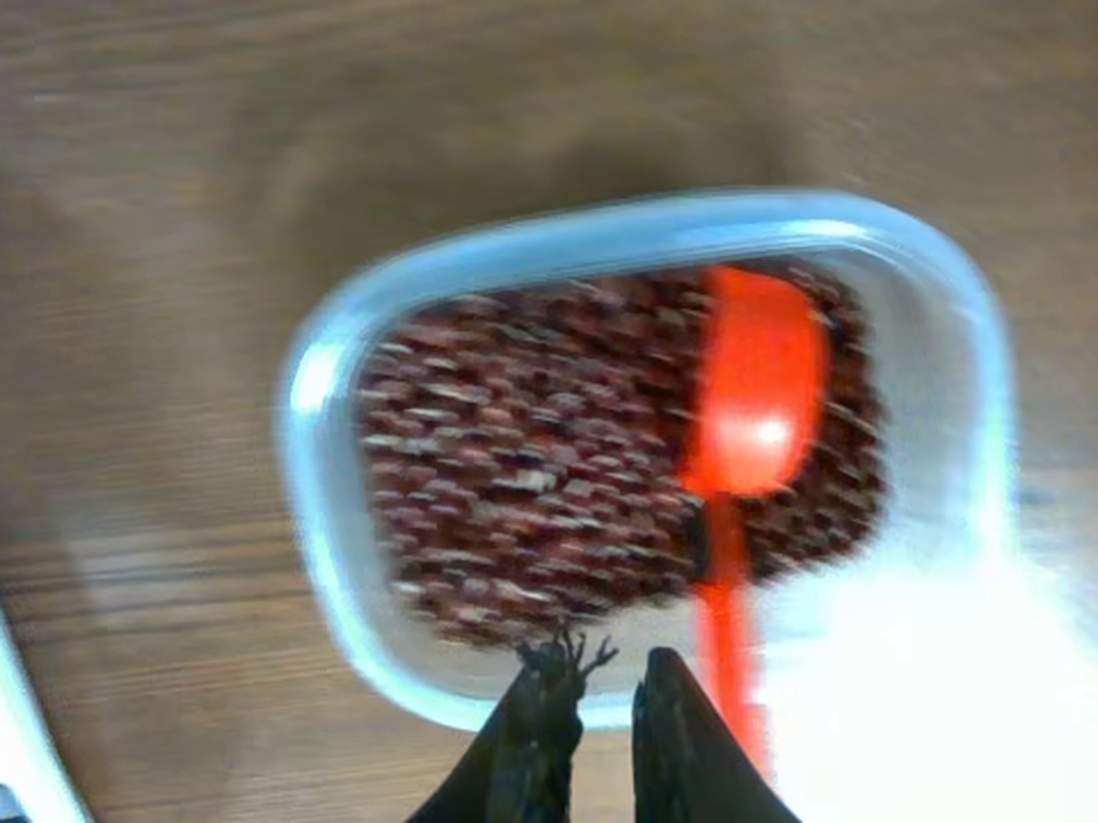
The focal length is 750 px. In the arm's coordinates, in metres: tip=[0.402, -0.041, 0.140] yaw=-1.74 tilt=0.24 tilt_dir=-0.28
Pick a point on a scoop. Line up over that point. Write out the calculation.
Scoop: at (765, 364)
Where the gripper would land: (605, 469)
Error right in the picture ~ 0.038 m
Error up in the picture ~ 0.029 m
Picture right, in the arm's axes = (cos(yaw), sin(yaw)) = (cos(-1.74), sin(-1.74)) = (-0.168, -0.986)
Picture up, in the arm's axes = (-sin(yaw), cos(yaw)) = (0.986, -0.168)
Move = error right * picture right + error up * picture up = 0.038 * (-0.168, -0.986) + 0.029 * (0.986, -0.168) = (0.022, -0.042) m
Target = tip + move = (0.402, -0.041) + (0.022, -0.042) = (0.424, -0.083) m
Distance to move = sqrt(0.022**2 + (-0.042)**2) = 0.047 m
Already lined up (within 0.02 m)? 0.047 >= 0.02, so no
